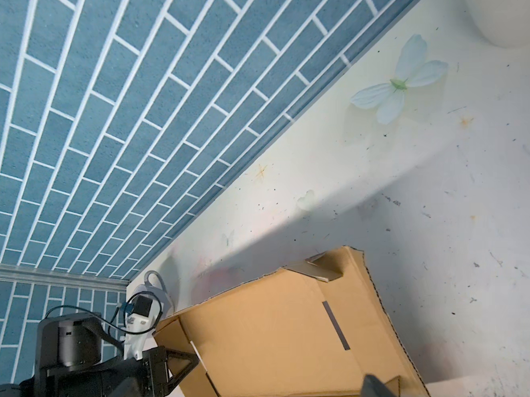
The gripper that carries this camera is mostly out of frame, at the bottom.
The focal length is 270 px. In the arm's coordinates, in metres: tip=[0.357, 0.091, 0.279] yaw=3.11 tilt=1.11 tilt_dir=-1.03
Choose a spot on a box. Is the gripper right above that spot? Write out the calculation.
Box: at (291, 337)
Going straight down, the gripper lands at: (447, 366)
Offset right in the picture ≈ -0.130 m
Offset up in the picture ≈ 0.026 m
Picture right, in the arm's axes = (cos(yaw), sin(yaw)) = (cos(3.11), sin(3.11)) = (-1.000, 0.032)
Picture up, in the arm's axes = (-sin(yaw), cos(yaw)) = (-0.032, -1.000)
Move = offset right × picture right + offset up × picture up = -0.130 × (-1.000, 0.032) + 0.026 × (-0.032, -1.000) = (0.129, -0.030) m
Goal = tip + move = (0.357, 0.091) + (0.129, -0.030) = (0.486, 0.061) m
Distance to move = √(0.129² + (-0.030)²) = 0.132 m
Lined up (within 0.02 m)? 0.132 ≥ 0.02, so no
